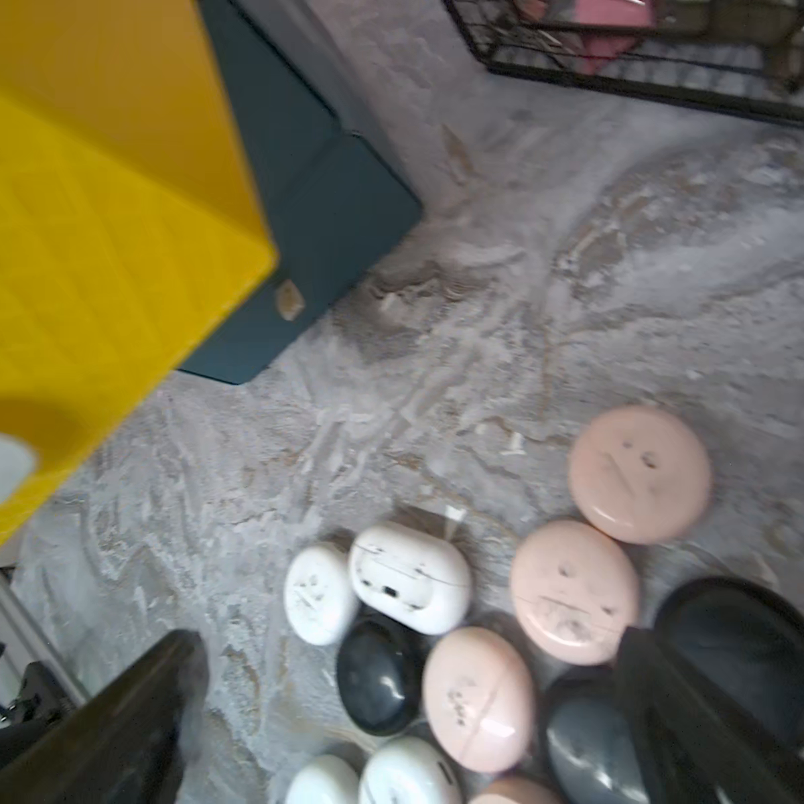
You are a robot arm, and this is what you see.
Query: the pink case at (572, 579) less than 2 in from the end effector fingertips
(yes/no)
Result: No
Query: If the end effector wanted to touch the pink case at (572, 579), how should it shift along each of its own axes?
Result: Right: 2.4 in, then down: 2.0 in, then forward: 2.6 in
